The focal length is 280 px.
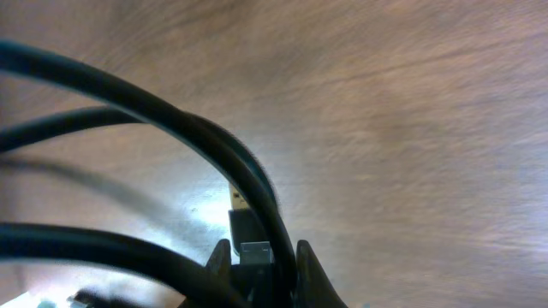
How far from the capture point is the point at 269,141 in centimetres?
21.4

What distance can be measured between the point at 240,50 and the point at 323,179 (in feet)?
0.37

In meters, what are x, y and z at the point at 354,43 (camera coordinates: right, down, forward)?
(0.050, -0.066, 0.166)

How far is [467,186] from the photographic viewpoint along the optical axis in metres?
0.15

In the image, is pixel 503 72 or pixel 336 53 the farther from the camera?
pixel 336 53

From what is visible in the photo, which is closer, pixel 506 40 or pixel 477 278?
pixel 506 40

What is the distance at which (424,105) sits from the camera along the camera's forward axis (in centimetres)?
15.5

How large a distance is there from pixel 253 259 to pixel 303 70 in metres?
0.14

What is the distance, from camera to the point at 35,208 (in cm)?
52.1

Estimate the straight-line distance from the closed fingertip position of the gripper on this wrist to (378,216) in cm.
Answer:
11.4

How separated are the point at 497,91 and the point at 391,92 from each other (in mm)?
49

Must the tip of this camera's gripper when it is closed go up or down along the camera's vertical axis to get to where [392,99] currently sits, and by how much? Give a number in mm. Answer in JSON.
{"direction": "up", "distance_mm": 66}

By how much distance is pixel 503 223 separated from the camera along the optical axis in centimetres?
14.9

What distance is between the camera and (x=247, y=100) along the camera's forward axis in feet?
0.71

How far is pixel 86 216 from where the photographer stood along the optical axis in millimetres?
415

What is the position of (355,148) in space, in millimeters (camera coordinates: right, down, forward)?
(55, -3, 181)

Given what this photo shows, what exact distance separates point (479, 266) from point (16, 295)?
989 millimetres

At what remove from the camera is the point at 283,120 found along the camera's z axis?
20.3cm

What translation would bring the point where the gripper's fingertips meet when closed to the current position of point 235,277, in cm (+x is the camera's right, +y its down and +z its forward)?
(-0.9, -0.4, -2.6)

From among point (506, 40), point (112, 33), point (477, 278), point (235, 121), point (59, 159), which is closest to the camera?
point (506, 40)

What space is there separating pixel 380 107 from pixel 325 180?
2.46 inches

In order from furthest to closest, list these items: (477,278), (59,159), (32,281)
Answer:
1. (32,281)
2. (59,159)
3. (477,278)

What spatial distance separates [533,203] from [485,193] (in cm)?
2.0

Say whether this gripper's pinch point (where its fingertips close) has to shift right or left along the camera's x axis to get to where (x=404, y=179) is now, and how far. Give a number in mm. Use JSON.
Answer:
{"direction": "right", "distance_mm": 82}

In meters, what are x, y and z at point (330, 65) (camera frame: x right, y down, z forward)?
(0.038, -0.056, 0.177)

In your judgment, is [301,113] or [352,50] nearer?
[352,50]

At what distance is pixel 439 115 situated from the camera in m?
0.15
